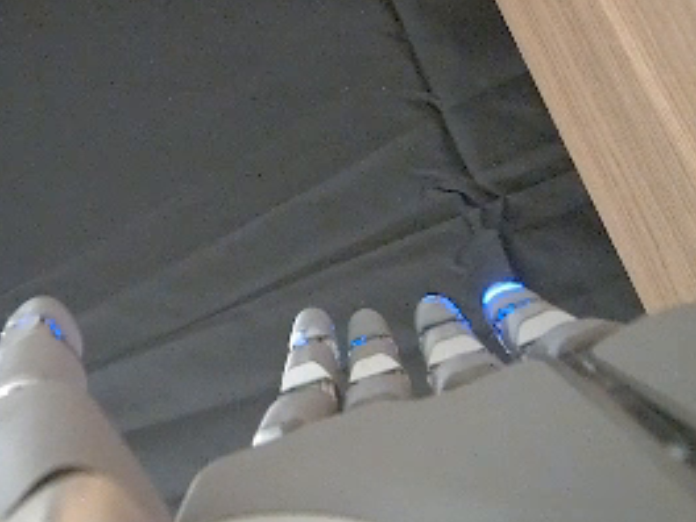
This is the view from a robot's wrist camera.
How far back from the lens is the point at column 220, row 9?

78.6 centimetres.

What is the true 3D distance from the point at column 230, row 98 to the point at column 220, row 9?

13.1 centimetres.

In this picture, how far from the camera is the point at column 159, row 309?

72.3 centimetres.

How far from the point at column 475, row 40 is the point at column 138, row 159?

44.8 centimetres.

how far away is the point at column 322, row 199 from the point at column 1, row 177

56.7 centimetres.

Depth of the point at column 138, row 159 from the viewer?

78.2 centimetres.

